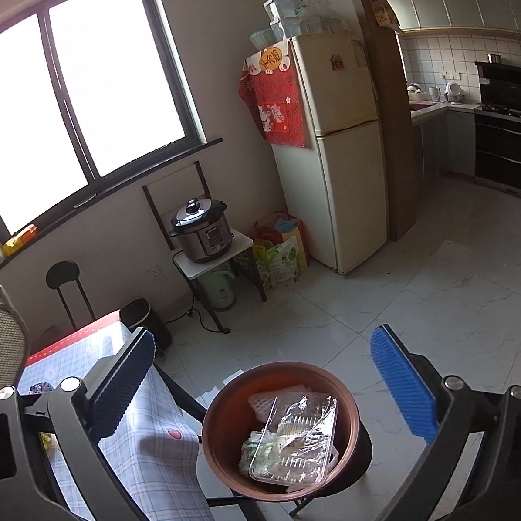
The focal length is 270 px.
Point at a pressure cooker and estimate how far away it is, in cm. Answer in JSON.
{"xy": [200, 231], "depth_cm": 123.7}
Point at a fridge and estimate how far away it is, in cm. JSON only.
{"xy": [333, 182], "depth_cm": 128.4}
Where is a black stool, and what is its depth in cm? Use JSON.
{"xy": [65, 272], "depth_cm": 108.7}
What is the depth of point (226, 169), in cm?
161.0
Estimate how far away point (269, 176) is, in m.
1.784
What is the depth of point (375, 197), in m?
1.508
